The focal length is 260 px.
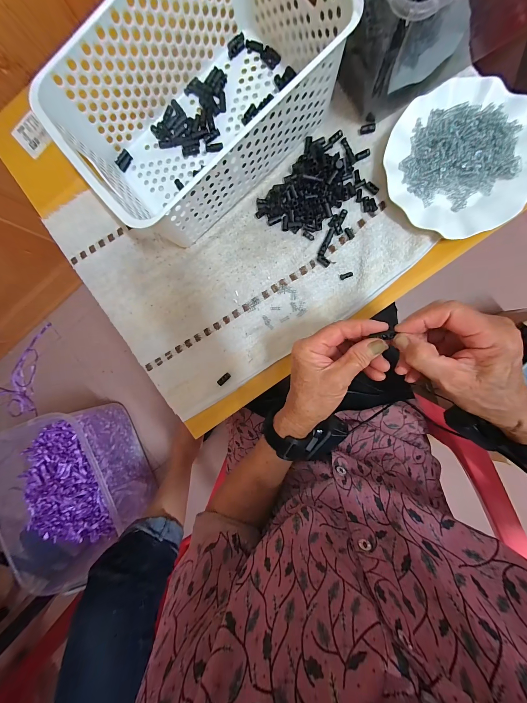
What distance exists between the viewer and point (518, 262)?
0.77 meters

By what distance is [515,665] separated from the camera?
0.551ft

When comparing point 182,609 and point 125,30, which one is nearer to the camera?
point 182,609

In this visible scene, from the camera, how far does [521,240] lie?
767 millimetres

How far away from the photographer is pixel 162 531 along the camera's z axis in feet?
1.88

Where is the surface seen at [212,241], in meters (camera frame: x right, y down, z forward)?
(-0.074, -0.160, 0.372)

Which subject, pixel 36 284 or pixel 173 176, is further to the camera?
pixel 36 284

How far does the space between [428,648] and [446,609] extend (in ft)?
0.12

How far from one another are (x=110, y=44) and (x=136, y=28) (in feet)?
0.12

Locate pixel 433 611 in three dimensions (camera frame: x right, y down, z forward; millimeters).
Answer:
(135, 207, 204)

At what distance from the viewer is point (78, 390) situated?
910 millimetres

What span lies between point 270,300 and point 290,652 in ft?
1.13

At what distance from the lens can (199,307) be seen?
0.38 metres

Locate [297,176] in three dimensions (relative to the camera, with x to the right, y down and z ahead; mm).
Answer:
(47, -239, 352)

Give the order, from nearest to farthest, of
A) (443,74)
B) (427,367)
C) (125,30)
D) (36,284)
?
(427,367)
(125,30)
(443,74)
(36,284)

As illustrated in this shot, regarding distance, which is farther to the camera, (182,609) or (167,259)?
(167,259)

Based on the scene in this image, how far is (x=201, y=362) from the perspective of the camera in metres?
0.38

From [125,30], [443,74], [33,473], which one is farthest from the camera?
[33,473]

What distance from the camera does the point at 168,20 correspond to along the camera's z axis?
300 mm

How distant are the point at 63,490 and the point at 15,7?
38.94 inches

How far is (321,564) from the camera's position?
0.775 ft

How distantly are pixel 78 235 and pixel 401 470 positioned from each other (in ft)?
1.94

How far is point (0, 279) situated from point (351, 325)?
3.637ft
